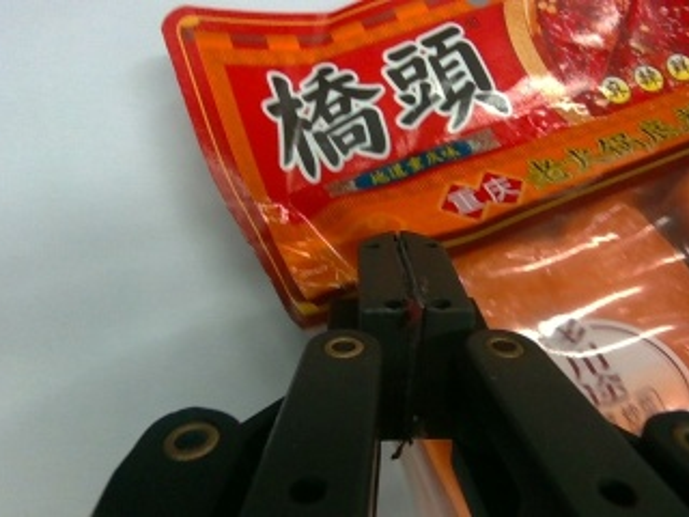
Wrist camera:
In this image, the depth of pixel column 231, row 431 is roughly 6 cm.
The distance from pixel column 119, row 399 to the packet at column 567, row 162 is 12 cm.
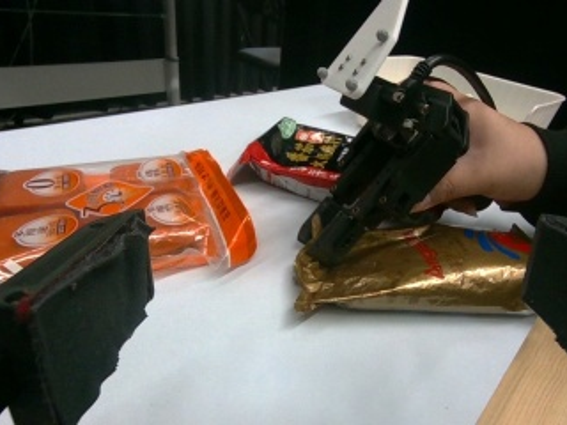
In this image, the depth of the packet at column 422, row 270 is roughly 24 cm.
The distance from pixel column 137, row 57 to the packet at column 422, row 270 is 214 cm.
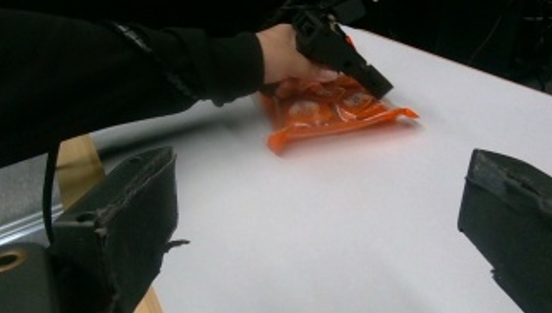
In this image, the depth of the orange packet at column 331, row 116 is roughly 43 cm.
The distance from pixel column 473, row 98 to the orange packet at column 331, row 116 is 19 cm.
